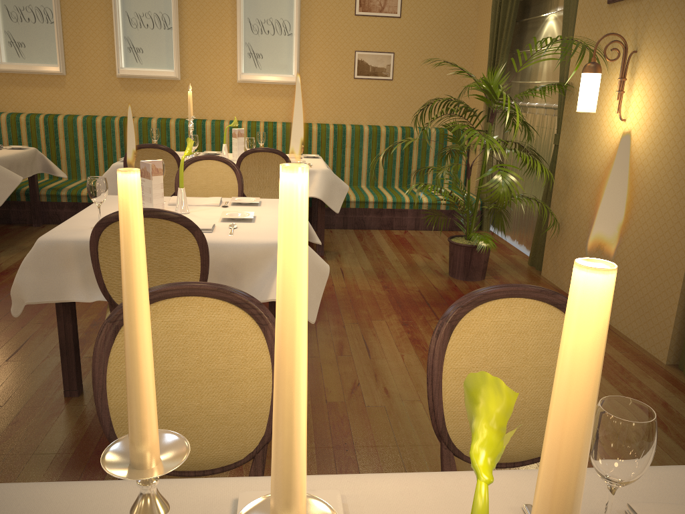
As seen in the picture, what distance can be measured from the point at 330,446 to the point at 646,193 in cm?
242

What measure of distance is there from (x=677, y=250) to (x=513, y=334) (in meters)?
2.27

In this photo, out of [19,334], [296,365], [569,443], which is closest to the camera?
[569,443]

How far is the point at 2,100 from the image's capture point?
6270 millimetres

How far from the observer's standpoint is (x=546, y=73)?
5.35 metres

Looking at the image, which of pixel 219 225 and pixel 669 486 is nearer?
pixel 669 486

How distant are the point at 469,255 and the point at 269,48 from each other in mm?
3441

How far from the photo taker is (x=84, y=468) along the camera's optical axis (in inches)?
86.9

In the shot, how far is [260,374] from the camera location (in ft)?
4.50

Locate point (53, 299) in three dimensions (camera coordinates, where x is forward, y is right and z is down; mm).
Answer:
(2468, -1204, 177)

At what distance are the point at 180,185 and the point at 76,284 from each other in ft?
2.48

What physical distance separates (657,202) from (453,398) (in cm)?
257

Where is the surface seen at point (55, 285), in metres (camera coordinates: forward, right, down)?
(2.47, -1.20, 0.12)

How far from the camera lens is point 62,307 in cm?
258

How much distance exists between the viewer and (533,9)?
5.63 meters

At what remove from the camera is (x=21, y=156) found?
524 centimetres

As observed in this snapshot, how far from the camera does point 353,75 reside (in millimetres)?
6556

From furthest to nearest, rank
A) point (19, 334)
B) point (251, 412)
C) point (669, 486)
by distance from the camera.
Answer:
point (19, 334), point (251, 412), point (669, 486)

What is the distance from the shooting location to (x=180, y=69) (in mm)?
6363

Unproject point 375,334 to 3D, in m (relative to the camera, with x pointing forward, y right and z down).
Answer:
(3.54, 0.20, 0.46)

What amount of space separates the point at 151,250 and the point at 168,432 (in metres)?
1.82

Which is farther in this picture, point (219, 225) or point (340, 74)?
point (340, 74)

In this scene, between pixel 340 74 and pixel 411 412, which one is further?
pixel 340 74
